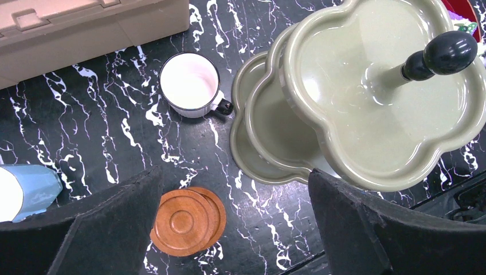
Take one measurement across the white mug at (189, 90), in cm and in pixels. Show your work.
Real size ≈ 8.3 cm
Endpoints: (167, 100), (219, 77)
Apparent size = √((219 − 167)² + (100 − 77)²) = 57 px
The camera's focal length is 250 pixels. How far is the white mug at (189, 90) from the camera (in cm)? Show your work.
Depth = focal length × real size ÷ apparent size = 250 × 8.3 ÷ 57 = 36.4 cm
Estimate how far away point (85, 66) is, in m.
0.435
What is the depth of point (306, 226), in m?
0.470
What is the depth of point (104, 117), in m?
0.434
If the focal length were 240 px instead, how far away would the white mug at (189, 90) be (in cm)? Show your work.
Depth = focal length × real size ÷ apparent size = 240 × 8.3 ÷ 57 = 34.9 cm
